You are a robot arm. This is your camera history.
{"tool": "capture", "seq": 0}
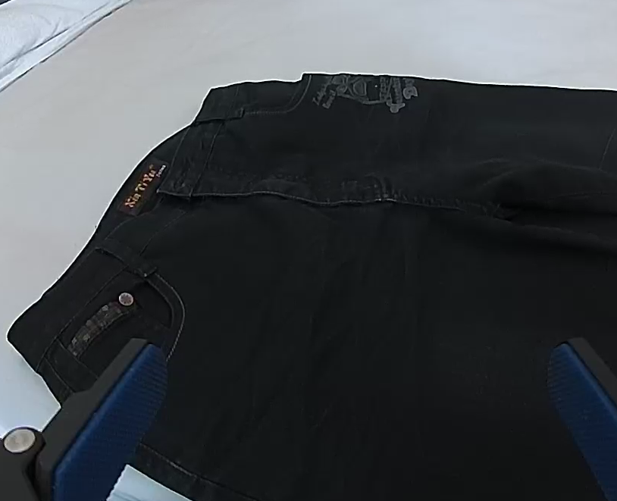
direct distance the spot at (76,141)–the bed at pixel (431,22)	53 centimeters.
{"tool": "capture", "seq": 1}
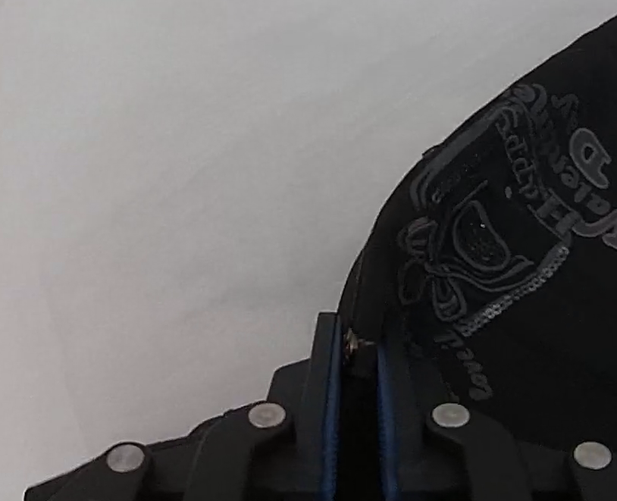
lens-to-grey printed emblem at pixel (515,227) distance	15 centimeters.
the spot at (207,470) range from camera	7 centimeters.
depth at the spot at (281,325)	18 centimeters.
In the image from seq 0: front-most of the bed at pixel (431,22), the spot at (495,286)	The spot at (495,286).
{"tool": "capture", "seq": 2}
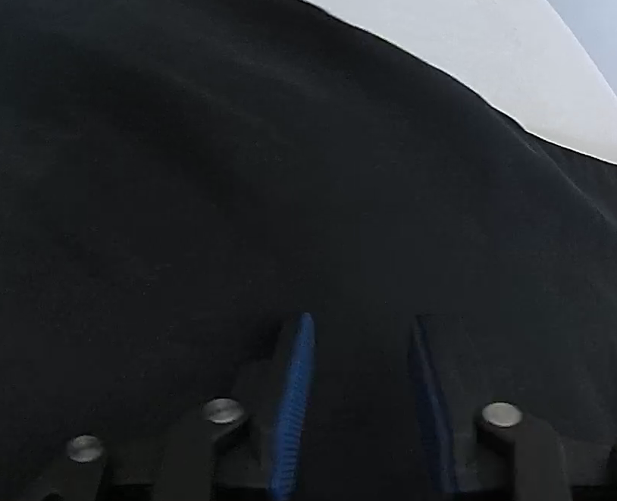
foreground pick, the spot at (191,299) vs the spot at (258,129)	The spot at (191,299).
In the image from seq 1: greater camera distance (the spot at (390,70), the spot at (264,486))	The spot at (390,70).
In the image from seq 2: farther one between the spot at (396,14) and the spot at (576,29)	The spot at (576,29).
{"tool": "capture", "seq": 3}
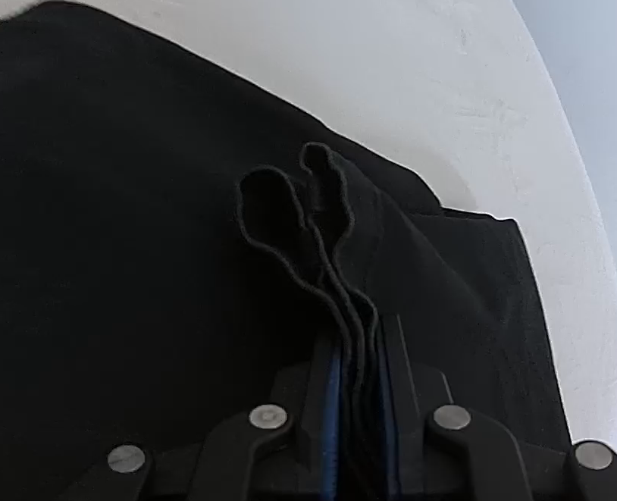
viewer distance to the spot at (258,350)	13 centimeters.
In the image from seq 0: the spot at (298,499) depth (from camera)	18 centimeters.
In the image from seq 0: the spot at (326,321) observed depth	24 centimeters.
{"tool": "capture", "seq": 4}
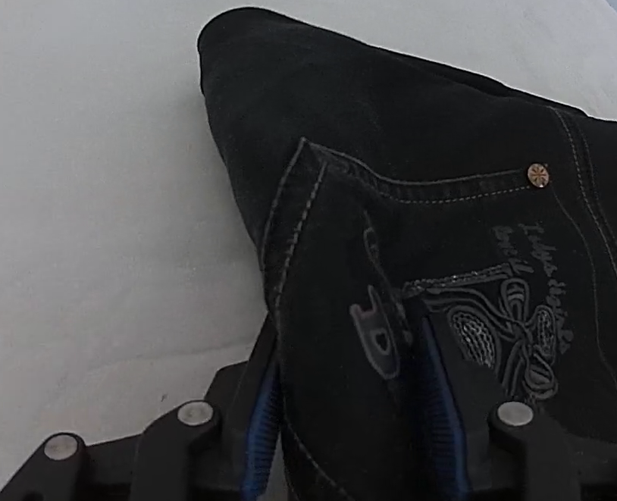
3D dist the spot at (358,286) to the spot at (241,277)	6 centimeters.
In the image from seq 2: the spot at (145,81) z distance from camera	12 centimeters.
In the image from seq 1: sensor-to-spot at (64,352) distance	21 centimeters.
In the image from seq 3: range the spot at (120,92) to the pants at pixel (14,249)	6 centimeters.
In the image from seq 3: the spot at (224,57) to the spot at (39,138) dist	10 centimeters.
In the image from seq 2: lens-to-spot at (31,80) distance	11 centimeters.
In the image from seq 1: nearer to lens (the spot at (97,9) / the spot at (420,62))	The spot at (420,62).
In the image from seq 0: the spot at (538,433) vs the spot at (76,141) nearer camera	The spot at (538,433).
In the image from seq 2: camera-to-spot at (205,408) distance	8 centimeters.
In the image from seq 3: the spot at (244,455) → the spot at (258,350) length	6 centimeters.
